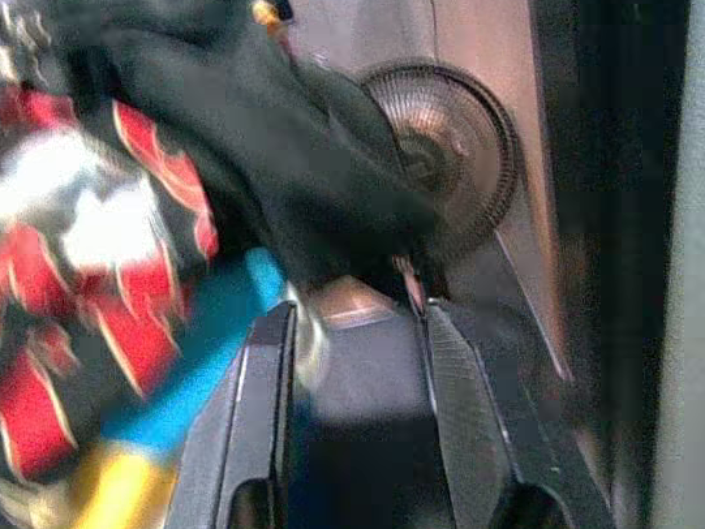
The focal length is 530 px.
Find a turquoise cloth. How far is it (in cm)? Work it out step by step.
Location: (240, 292)
Edge pixels: (134, 445), (267, 252)
Apparent span = √((267 − 134)² + (445 − 252)²) = 234 px
Real span ≈ 9.1 cm
Depth = focal length × real span ÷ apparent span = 530 × 9.1 ÷ 234 = 20.6 cm
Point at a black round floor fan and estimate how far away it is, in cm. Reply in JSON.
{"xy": [452, 127], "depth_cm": 78.5}
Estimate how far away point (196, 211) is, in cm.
21.3
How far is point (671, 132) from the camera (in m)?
0.263
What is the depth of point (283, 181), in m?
0.224
